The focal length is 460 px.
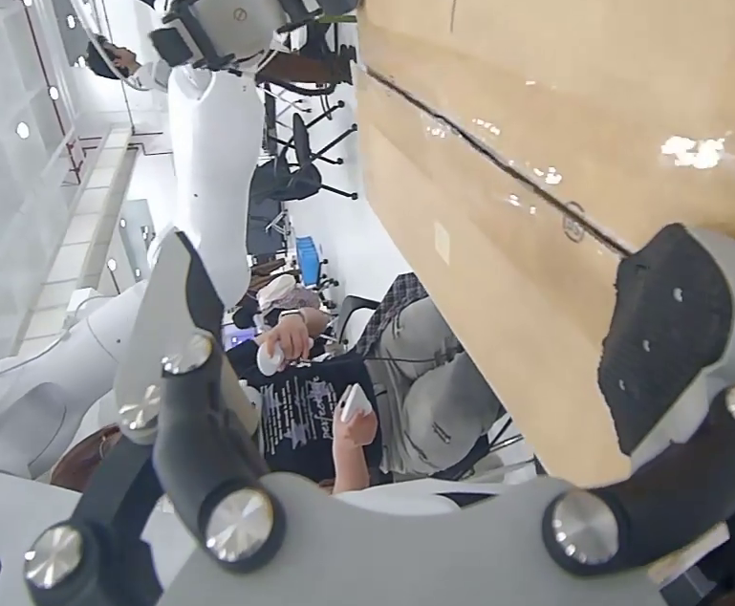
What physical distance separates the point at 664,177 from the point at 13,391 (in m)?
0.672

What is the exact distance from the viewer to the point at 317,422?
1098mm

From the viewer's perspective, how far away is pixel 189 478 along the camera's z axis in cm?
7.9

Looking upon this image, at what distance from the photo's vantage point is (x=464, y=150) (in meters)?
0.183

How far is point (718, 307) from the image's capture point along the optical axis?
65mm

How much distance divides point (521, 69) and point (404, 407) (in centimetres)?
101.2

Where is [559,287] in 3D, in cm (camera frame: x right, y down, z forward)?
(6.1, -0.4, 14.5)

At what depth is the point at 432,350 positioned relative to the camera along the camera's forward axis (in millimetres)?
1059

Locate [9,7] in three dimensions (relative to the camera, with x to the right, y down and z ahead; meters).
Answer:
(-4.609, -3.685, 5.559)

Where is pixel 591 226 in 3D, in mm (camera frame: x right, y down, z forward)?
(61, -20, 119)

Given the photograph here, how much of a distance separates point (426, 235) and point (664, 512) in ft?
0.719

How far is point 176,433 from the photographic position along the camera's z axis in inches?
3.33

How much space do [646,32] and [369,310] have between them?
122.7cm

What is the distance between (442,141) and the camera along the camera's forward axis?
0.686ft

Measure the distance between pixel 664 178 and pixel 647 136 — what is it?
0.010m

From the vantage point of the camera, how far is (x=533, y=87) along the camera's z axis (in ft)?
0.409

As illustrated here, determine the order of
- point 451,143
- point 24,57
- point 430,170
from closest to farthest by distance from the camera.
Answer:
point 451,143 < point 430,170 < point 24,57

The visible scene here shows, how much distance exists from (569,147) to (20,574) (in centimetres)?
51.3

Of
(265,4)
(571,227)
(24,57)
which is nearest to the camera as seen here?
(571,227)

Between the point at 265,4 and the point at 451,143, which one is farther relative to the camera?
the point at 265,4

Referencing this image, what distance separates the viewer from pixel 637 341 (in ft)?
0.276

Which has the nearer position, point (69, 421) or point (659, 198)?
point (659, 198)

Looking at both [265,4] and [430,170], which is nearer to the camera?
[430,170]
